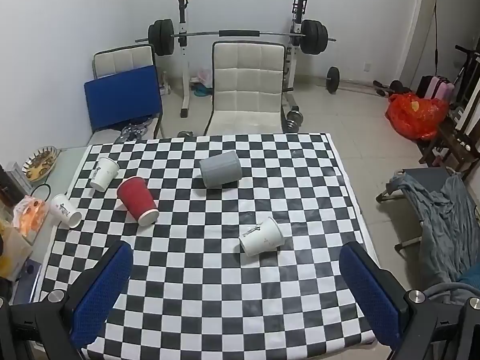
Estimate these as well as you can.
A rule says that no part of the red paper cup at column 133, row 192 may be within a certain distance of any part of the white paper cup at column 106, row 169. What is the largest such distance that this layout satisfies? 91 millimetres
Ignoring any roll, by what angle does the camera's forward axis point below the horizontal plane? 51 deg
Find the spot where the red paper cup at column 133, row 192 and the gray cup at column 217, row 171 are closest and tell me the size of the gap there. 142 millimetres
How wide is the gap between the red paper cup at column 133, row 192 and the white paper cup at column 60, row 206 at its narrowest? 137 millimetres
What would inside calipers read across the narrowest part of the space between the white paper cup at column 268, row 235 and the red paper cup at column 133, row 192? 221 millimetres
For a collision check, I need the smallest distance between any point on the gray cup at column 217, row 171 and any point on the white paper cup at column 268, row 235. 162 millimetres
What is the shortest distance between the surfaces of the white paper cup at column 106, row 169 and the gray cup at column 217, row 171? 266 millimetres
